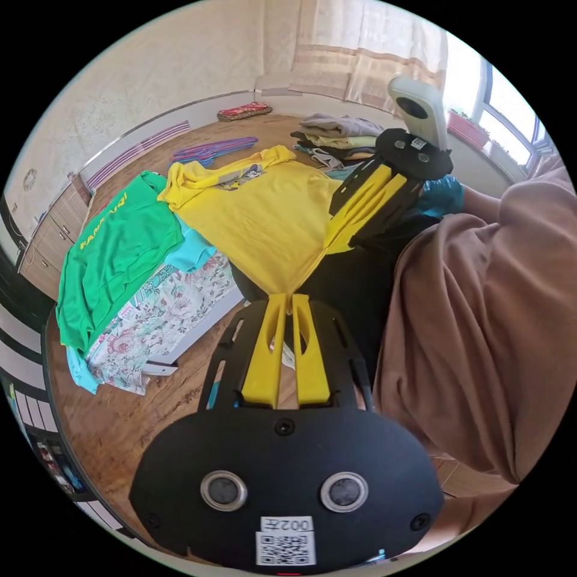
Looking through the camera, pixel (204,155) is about 55.9 centimeters away.
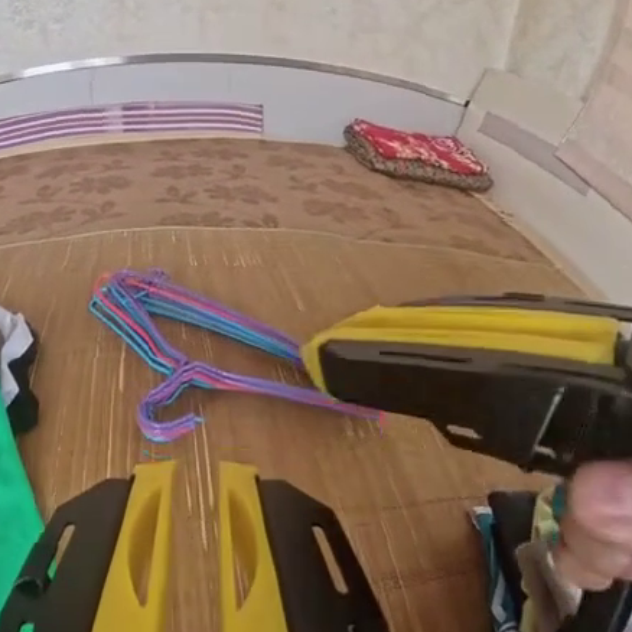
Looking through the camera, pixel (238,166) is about 155.0 centimeters away.
